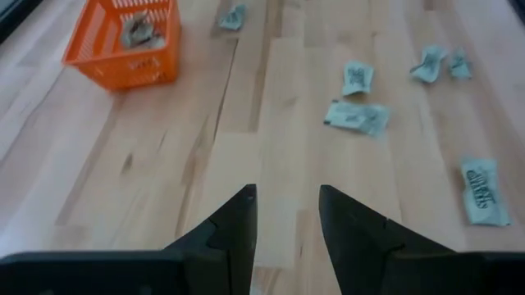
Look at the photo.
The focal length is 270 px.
Prompt: How far is the basket @ 120,68 from the end effector fingertips?
Response: roughly 0.27 m

Prompt: Hey, is the pale green packet @ 487,213 within 0.14 m of your fingertips right now?
Response: no

